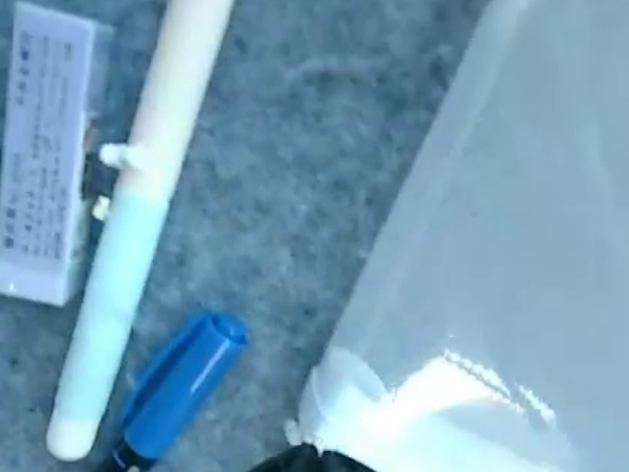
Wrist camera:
Prompt: how long the eraser @ x=42, y=149 in real life
Response: 0.06 metres

Prompt: Is the eraser @ x=42, y=149 or is the marker @ x=126, y=444 the farther one from the camera?
Response: the marker

